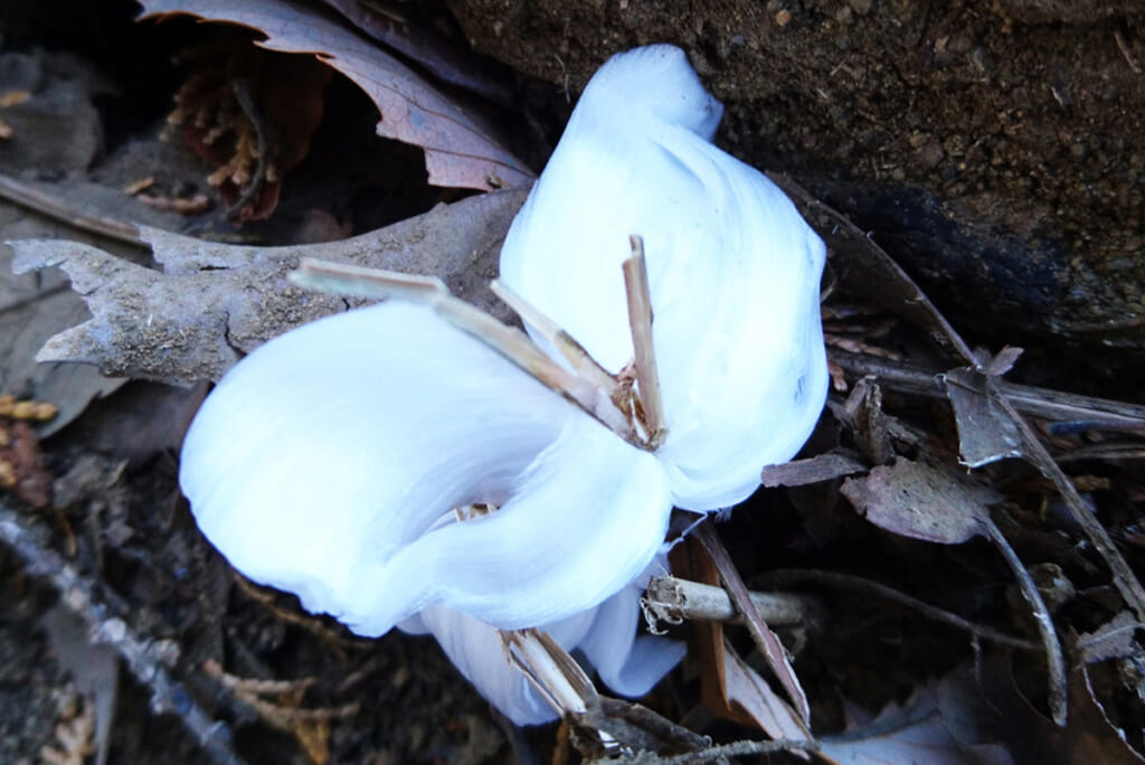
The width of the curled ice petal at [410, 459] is 4 centimetres.
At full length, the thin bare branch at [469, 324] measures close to 4 centimetres.
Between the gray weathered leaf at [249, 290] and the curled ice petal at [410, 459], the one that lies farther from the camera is the gray weathered leaf.
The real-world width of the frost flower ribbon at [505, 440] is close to 5 centimetres.
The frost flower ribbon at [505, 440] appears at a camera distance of 14 centimetres.
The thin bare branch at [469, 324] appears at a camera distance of 12 centimetres.
